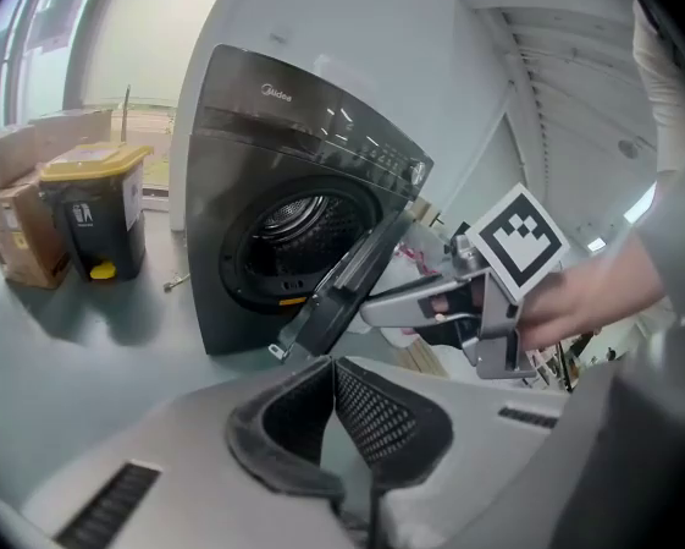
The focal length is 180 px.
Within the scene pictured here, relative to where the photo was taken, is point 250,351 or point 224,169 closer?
point 224,169

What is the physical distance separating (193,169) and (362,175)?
1.056ft

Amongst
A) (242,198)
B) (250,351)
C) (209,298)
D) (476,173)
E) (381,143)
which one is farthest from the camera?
(476,173)

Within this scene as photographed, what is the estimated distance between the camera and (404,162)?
1.335 ft

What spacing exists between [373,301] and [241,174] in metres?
0.281

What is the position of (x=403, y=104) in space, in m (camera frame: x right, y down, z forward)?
(0.432, -1.150, 0.954)

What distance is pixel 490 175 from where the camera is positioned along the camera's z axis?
6.850 ft

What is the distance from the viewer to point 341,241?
0.657m

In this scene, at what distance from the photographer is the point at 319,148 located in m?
0.286

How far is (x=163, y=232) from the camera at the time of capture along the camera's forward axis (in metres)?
0.818

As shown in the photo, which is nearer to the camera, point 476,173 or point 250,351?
point 250,351

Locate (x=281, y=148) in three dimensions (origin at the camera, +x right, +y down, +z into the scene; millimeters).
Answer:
(-98, -205, 256)

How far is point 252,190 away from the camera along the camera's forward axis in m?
0.284

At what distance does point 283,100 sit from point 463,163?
211.4 cm

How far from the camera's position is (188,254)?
0.981 feet

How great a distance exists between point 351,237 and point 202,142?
0.494 m

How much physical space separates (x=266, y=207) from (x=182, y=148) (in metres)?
0.904

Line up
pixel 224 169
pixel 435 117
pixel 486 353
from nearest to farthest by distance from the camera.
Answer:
1. pixel 486 353
2. pixel 224 169
3. pixel 435 117

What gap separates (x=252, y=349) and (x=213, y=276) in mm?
447

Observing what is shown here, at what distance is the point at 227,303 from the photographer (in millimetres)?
446

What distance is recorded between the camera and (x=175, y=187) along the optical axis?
29.27 inches

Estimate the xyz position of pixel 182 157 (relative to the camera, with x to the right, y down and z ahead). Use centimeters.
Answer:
(-83.0, -60.9, 66.5)
